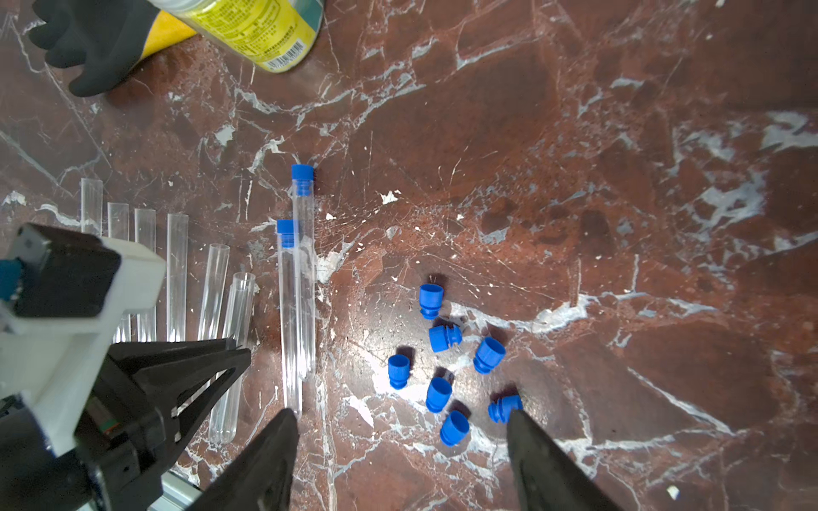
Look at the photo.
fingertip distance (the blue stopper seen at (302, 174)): 174 mm
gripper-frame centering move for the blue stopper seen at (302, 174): 73 mm left and 44 mm up
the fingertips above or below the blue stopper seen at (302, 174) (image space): below
